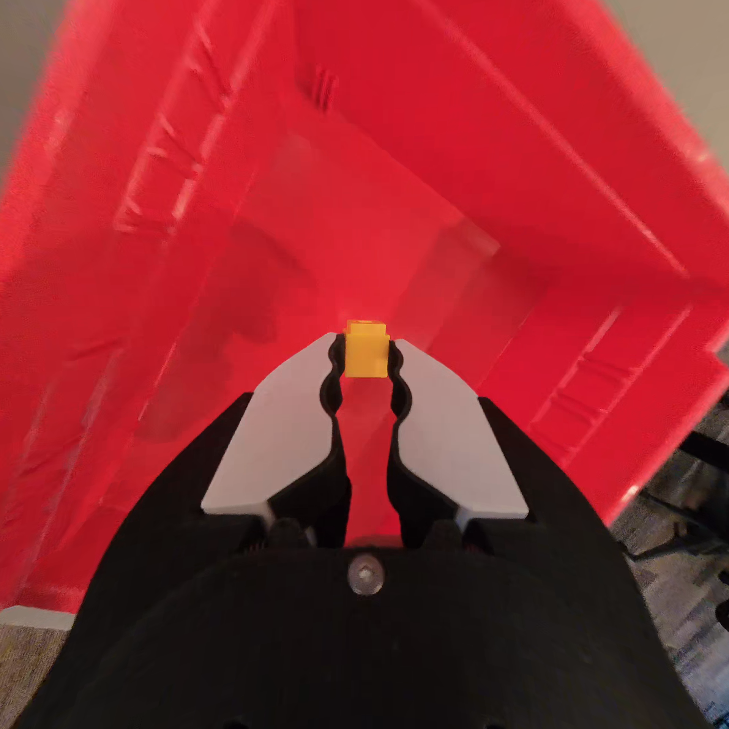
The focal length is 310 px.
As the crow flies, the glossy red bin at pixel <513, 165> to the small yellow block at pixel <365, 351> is 9.5 cm.
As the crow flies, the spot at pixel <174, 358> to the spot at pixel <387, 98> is 16.3 cm.
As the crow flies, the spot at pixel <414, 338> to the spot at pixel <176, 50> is 15.7 cm.
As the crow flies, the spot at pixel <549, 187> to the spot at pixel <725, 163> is 19.5 cm.
